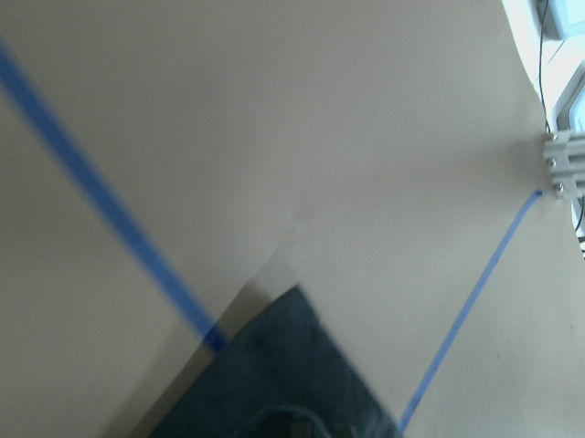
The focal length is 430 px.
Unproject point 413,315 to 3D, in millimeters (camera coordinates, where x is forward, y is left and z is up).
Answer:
(321, -91, -71)

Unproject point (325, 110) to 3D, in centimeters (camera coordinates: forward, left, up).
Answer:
(26.9, -2.1, 7.0)

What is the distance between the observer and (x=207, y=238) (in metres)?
0.22

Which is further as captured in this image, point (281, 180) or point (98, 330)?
point (281, 180)

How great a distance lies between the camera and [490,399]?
38.5 cm

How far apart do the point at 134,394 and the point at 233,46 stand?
0.18 metres

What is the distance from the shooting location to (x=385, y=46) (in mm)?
304

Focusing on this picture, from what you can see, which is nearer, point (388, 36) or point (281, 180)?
point (281, 180)

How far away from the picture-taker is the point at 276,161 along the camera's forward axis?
0.25 m

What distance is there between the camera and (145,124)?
0.662ft

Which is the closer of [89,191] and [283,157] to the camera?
[89,191]

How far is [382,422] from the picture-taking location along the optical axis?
0.29m

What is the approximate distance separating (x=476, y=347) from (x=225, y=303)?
25.3 centimetres

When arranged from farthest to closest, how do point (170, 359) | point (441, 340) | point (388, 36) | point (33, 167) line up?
point (441, 340) > point (388, 36) > point (170, 359) > point (33, 167)

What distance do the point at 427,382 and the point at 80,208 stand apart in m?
0.28

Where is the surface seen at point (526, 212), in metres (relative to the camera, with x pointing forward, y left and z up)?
(0.433, -0.238, 0.009)

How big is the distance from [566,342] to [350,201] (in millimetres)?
381

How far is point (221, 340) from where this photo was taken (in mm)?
224

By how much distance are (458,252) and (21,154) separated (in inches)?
12.31

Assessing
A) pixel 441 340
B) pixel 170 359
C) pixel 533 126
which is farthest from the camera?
pixel 533 126

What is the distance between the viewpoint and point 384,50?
304mm

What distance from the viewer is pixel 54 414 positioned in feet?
0.58
